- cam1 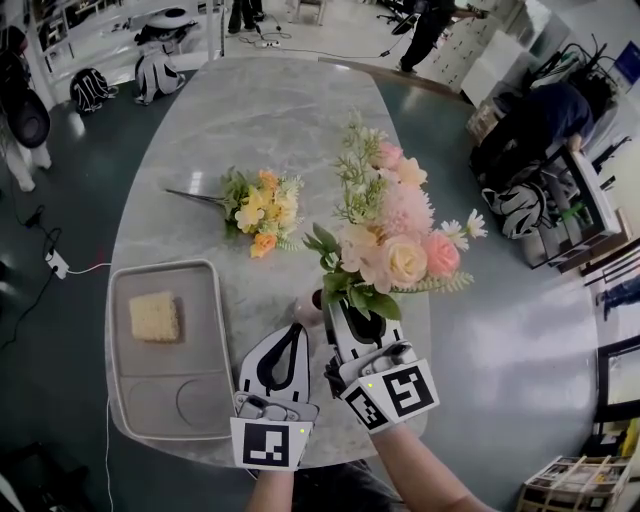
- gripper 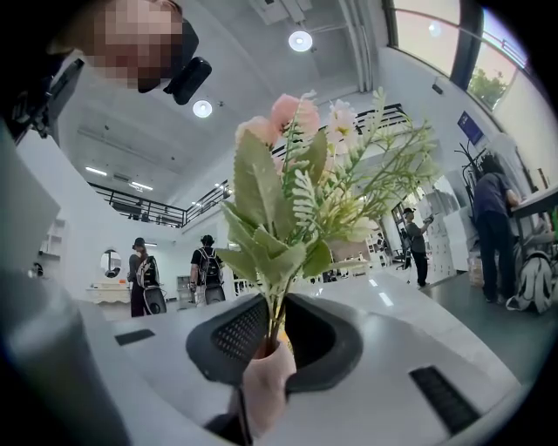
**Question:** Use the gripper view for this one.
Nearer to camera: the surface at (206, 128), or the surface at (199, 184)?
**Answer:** the surface at (206, 128)

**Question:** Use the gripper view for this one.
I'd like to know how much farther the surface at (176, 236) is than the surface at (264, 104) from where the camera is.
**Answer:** 1.13m

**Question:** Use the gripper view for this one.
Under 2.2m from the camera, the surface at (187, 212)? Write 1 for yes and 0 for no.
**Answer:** 0

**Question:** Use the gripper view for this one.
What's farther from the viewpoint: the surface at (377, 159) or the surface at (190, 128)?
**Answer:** the surface at (190, 128)

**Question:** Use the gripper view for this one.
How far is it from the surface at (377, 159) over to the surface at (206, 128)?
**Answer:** 4.95m

